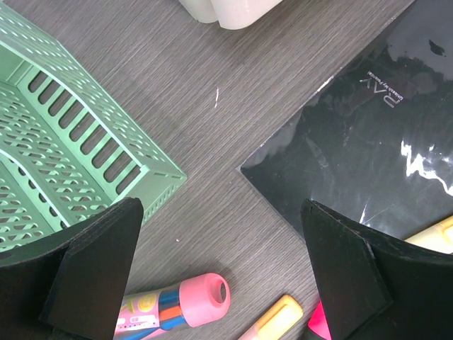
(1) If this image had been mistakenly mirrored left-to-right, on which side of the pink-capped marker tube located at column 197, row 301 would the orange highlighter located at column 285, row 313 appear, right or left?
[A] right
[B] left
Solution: B
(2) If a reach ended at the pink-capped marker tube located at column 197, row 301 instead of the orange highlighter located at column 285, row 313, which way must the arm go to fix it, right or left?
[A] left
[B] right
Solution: B
